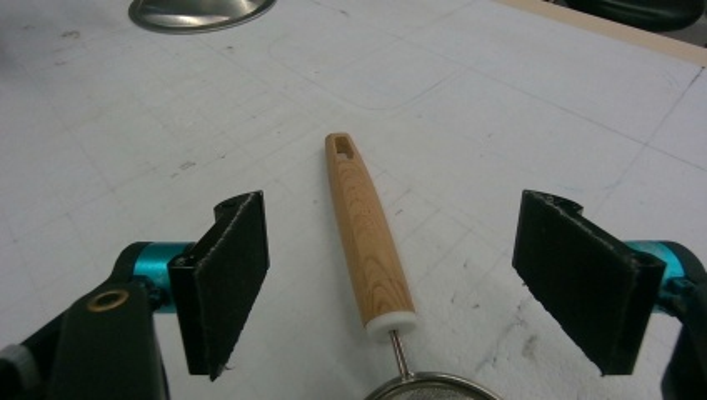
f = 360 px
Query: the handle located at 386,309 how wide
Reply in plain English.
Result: Around 21 mm across.
